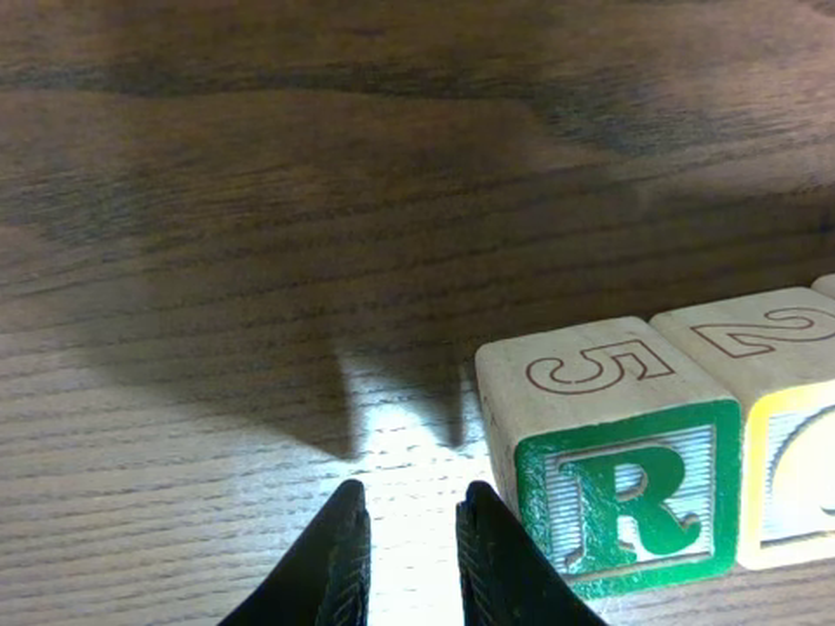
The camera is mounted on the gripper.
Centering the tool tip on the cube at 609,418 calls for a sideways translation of three centimetres right.
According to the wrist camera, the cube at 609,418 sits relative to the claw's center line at three centimetres up.
